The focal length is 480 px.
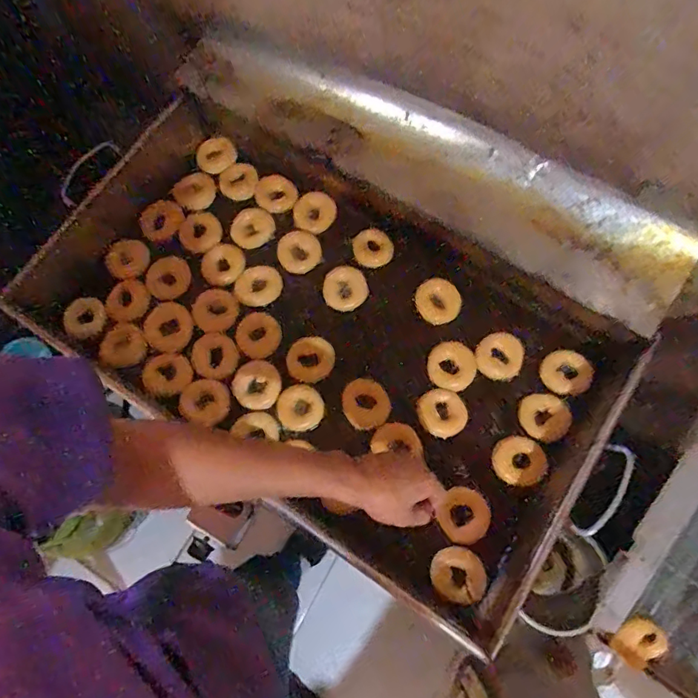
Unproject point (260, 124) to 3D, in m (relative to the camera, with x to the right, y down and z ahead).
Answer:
(-0.155, -0.392, 0.844)

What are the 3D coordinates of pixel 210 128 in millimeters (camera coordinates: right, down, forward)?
(-238, -381, 837)

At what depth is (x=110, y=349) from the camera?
82.1 centimetres

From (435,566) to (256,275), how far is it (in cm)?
54.0

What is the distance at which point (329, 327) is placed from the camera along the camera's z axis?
0.81m

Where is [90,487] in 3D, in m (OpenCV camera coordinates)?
(-0.233, 0.125, 0.439)

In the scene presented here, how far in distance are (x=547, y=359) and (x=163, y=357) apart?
2.071 ft

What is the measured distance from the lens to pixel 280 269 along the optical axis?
0.84m

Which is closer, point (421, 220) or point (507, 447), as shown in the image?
point (507, 447)

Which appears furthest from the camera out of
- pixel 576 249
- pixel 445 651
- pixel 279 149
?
pixel 445 651

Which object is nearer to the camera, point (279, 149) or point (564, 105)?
point (564, 105)

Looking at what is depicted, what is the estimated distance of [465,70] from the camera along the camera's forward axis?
65.5 cm

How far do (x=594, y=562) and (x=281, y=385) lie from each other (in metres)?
0.69

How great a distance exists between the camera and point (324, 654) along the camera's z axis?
134.5cm

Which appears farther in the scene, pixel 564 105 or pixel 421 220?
pixel 421 220

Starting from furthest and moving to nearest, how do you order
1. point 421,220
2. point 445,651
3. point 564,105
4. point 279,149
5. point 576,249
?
1. point 445,651
2. point 279,149
3. point 421,220
4. point 576,249
5. point 564,105

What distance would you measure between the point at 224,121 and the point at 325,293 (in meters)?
0.34

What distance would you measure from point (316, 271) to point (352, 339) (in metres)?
0.14

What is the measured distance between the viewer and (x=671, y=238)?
0.65m

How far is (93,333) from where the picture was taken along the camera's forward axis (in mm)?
824

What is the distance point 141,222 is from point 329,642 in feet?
3.92

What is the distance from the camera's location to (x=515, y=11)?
0.58 meters

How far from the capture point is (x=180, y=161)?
2.851 feet
